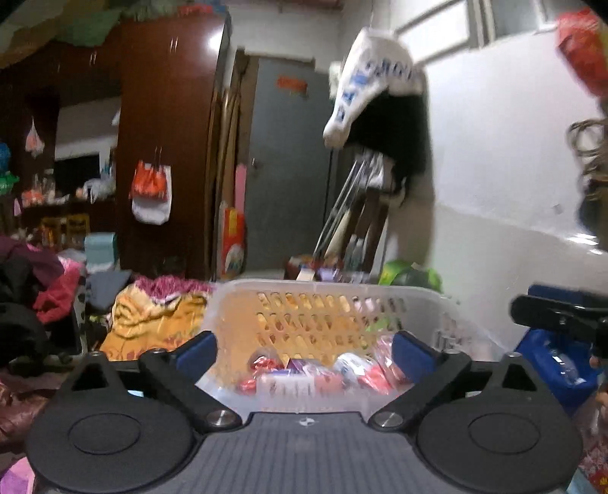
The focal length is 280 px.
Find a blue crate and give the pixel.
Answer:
(550,364)

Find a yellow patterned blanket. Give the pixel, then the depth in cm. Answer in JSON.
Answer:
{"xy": [151, 319], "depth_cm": 89.0}

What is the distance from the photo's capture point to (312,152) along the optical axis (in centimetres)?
248.6

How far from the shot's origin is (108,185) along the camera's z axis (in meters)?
1.92

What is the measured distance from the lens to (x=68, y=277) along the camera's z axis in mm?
682

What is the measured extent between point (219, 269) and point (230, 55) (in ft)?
6.97

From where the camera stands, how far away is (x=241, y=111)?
2.31 meters

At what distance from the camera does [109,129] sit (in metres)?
2.06

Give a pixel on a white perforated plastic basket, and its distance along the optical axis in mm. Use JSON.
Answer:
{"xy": [326, 292], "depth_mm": 338}

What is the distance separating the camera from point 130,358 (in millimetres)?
720

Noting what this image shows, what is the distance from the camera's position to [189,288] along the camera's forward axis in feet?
3.54

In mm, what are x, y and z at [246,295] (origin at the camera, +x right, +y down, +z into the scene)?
(-65, 31, 322)

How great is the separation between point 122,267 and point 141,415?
2549 mm

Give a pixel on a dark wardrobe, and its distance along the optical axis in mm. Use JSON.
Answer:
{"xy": [163, 133], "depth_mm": 1837}

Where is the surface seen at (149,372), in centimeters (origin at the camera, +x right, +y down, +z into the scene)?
(-5.1, 3.4, 7.9)

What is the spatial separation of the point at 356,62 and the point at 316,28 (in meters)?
2.09

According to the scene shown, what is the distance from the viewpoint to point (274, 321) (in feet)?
1.10

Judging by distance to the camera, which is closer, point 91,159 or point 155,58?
point 155,58

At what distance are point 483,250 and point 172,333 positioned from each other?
1084mm

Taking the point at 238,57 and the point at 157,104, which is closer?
the point at 157,104

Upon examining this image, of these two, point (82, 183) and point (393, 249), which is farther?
point (82, 183)
